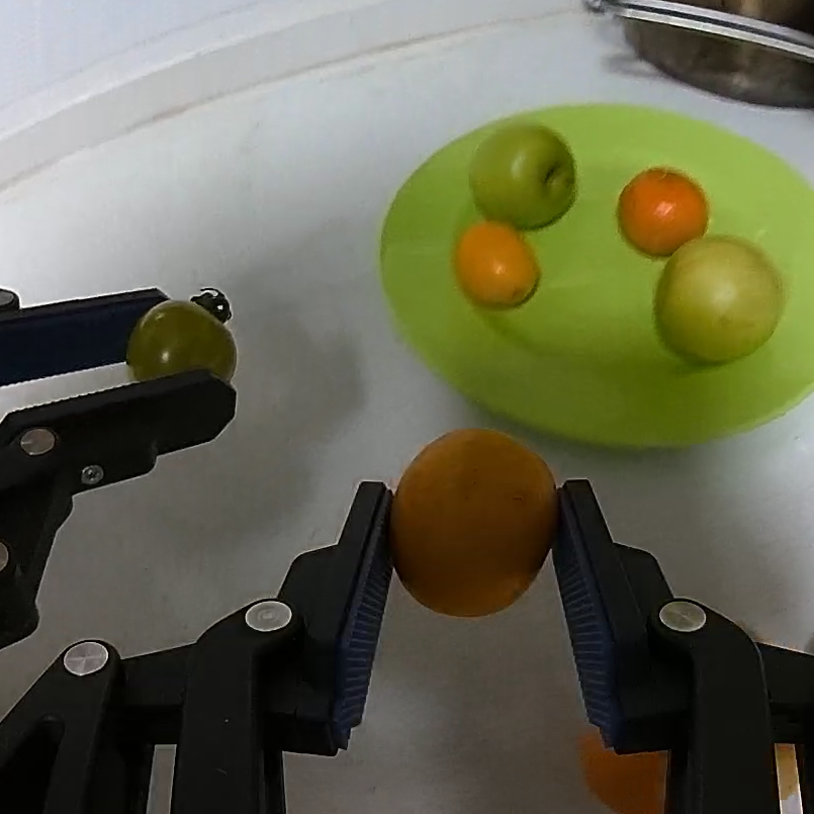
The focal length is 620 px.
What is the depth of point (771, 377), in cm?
21.9
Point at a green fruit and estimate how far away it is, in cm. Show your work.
Location: (523, 171)
Opposite edges: (469, 176), (575, 176)
Apparent size = 575 − 469 = 106 px
Real size ≈ 4.9 cm
Depth = focal length × real size / apparent size = 620 × 4.9 / 106 = 28.7 cm
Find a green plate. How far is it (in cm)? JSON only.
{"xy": [573, 362], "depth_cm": 24.4}
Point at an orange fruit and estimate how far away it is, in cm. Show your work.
Location: (472, 509)
Opposite edges: (395, 497), (548, 548)
Apparent size = √((548 − 395)² + (548 − 497)²) = 161 px
Real size ≈ 2.9 cm
Depth = focal length × real size / apparent size = 620 × 2.9 / 161 = 11.2 cm
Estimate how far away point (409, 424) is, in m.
0.240
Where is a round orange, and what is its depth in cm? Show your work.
Location: (494, 262)
Opposite edges: (495, 221), (495, 307)
Apparent size = 307 − 221 = 86 px
Real size ≈ 3.6 cm
Depth = focal length × real size / apparent size = 620 × 3.6 / 86 = 26.0 cm
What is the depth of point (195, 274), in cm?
30.7
